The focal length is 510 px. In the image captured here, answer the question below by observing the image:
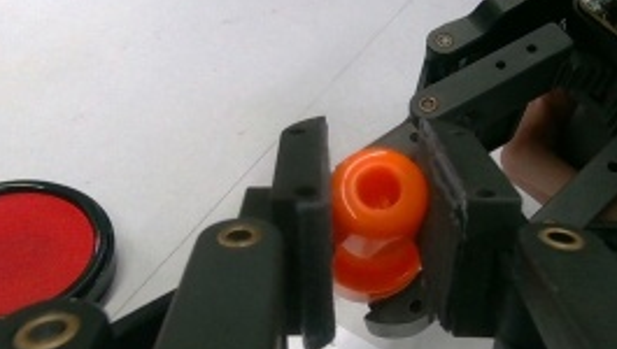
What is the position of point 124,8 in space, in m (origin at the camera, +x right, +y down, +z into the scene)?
(-0.117, -0.106, 0.335)

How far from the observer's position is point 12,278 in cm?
17.6

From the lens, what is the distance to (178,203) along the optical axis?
0.747 ft

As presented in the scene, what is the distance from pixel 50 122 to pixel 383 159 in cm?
20.6

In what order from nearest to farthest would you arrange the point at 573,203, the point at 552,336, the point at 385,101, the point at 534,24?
the point at 552,336 < the point at 573,203 < the point at 534,24 < the point at 385,101

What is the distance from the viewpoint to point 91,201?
0.671 feet

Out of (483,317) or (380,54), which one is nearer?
(483,317)

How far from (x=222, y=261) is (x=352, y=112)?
23.7 cm

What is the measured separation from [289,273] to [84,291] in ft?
0.41

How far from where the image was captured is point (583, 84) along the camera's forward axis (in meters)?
0.14

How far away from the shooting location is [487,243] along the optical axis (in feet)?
0.26

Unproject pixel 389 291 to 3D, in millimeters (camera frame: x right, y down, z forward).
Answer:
(17, 24, 101)

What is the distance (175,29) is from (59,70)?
79 mm

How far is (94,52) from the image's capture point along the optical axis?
0.972 ft

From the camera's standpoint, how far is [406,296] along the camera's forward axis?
0.11 m

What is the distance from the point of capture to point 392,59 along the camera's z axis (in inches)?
13.80

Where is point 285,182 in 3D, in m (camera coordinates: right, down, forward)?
(-0.004, 0.001, 0.085)

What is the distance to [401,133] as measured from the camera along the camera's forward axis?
5.21 inches

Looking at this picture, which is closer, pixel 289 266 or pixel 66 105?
pixel 289 266

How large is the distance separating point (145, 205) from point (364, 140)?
12.2 cm

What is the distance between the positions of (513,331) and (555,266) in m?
0.02

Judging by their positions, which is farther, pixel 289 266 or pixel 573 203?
pixel 573 203

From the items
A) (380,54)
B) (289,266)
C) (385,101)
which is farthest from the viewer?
(380,54)
